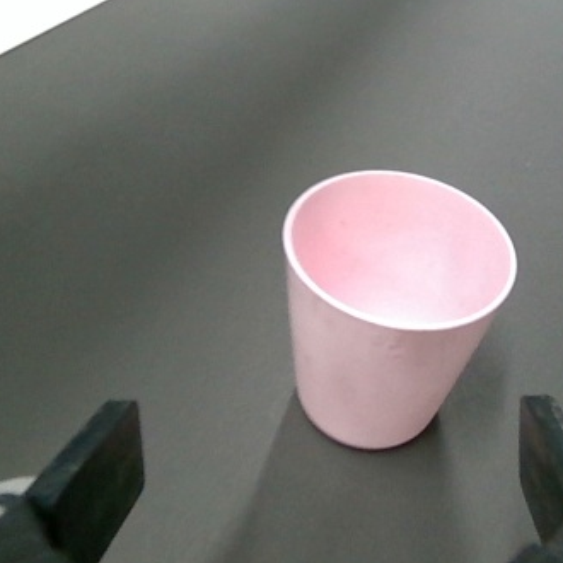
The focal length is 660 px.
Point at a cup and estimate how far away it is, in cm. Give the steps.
Location: (401, 266)
Opposite edges: (393, 172), (415, 435)
Size in the image = sqrt((415 - 393)^2 + (435 - 172)^2) = 264 px
True size: about 9.6 cm
Distance from the camera = focal length * true size / size in the image = 660 * 9.6 / 264 = 24.0 cm
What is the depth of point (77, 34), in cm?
46.7
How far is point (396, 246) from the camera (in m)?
0.253
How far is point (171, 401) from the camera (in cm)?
24.6
